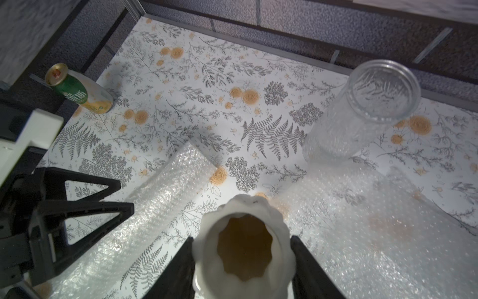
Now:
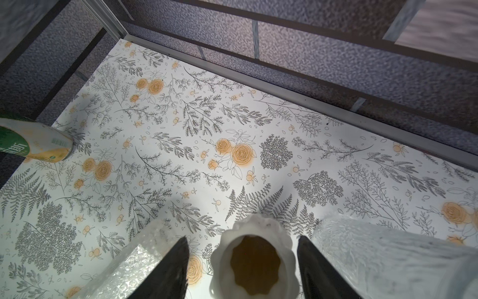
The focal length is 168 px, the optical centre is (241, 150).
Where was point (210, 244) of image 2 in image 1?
[230, 157]
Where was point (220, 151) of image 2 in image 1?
[233, 95]
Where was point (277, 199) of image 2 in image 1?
[278, 124]
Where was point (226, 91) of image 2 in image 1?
[235, 52]
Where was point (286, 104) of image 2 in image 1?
[282, 59]
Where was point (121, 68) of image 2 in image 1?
[146, 40]
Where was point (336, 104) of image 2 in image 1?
[319, 58]
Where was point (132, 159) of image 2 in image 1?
[164, 107]
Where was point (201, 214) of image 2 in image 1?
[222, 139]
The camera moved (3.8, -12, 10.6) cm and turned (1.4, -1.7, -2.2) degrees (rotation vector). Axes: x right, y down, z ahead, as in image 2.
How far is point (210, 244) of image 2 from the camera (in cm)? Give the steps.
Same point in image 1: (230, 157)
Lens distortion: small, but non-square pixels can throw off triangulation
Depth ≈ 27.4 cm
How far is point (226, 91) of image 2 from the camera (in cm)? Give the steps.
Same point in image 1: (235, 52)
Lens distortion: small, but non-square pixels can throw off triangulation
Depth ≈ 35.9 cm
